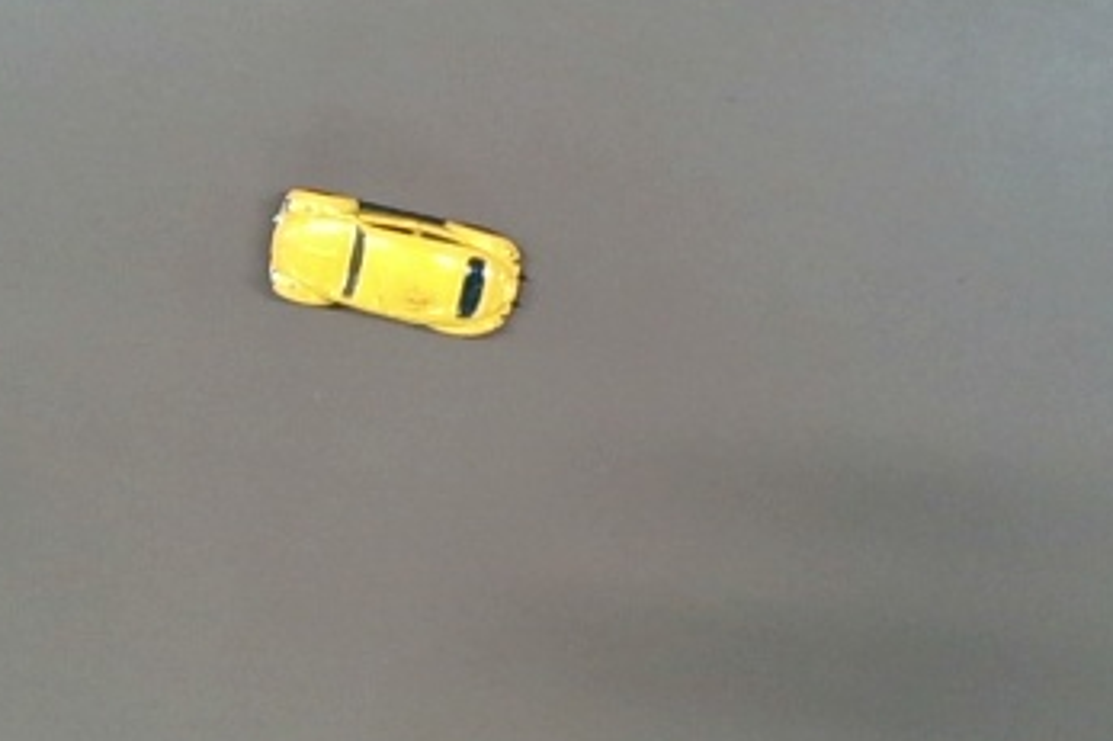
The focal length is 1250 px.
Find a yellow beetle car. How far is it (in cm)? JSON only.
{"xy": [402, 267], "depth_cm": 51.1}
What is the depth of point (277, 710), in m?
0.59
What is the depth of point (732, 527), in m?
0.57
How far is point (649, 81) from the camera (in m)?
0.53
